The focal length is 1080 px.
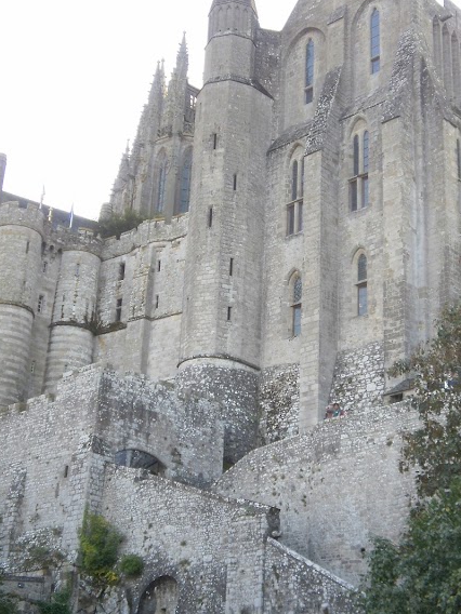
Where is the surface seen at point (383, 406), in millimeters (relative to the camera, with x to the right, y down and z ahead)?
(4102, 2681, 28752)

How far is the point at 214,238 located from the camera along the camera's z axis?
4222 cm

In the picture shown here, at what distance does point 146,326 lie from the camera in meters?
45.9

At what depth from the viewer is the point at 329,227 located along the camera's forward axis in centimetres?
4092

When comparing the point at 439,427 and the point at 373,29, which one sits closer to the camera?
the point at 439,427

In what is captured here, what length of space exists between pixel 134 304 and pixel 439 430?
25.0m

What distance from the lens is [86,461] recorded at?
1230 inches

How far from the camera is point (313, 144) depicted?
41.9 m

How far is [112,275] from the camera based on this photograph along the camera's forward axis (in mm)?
49535

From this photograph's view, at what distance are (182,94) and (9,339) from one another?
863 inches

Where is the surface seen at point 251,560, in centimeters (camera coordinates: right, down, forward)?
(49, 580, 2474)

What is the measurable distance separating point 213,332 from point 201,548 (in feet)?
47.3

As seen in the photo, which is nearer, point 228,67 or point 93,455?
point 93,455

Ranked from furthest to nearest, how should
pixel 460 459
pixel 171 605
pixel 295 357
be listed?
pixel 295 357, pixel 171 605, pixel 460 459

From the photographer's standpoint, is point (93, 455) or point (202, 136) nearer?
point (93, 455)

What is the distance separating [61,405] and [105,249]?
59.6 ft

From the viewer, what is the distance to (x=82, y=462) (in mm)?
31337

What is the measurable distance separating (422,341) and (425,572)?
1949 cm

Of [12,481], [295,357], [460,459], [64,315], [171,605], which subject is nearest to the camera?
[460,459]

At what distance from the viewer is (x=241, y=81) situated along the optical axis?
148 feet

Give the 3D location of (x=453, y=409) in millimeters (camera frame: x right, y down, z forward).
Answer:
(5170, 2367, 24777)

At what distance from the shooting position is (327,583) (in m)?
23.2

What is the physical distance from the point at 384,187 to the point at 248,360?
27.1 ft
